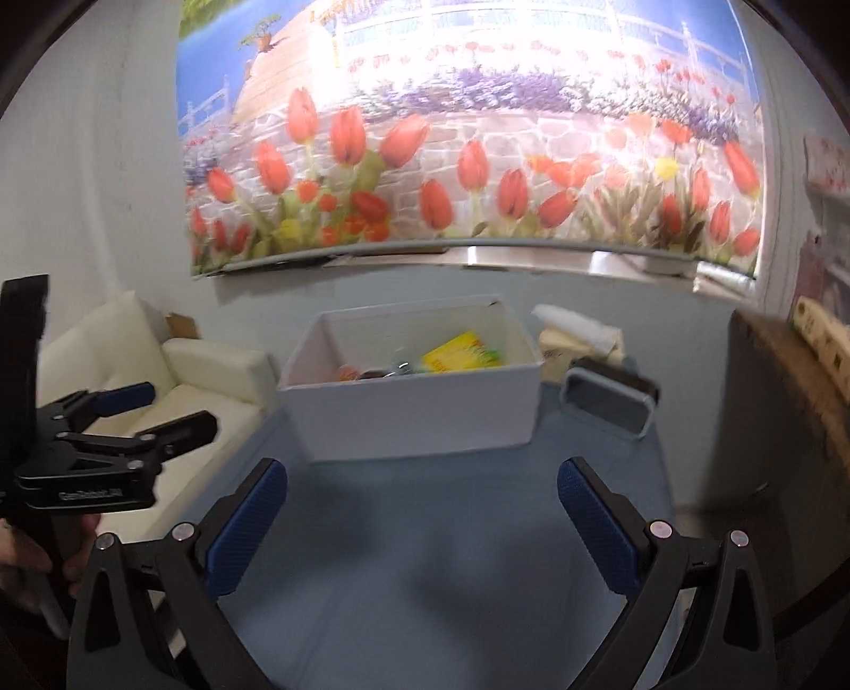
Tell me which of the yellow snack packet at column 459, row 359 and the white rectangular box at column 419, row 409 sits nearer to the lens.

white rectangular box

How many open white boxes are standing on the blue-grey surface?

One

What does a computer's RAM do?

It temporarily holds the data and programs the computer is using so the processor can reach them quickly.

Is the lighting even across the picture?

No, the upper part with the flower picture is very bright, while the edges and lower corners are darker.

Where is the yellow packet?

The yellow packet is inside the open white box on the table.

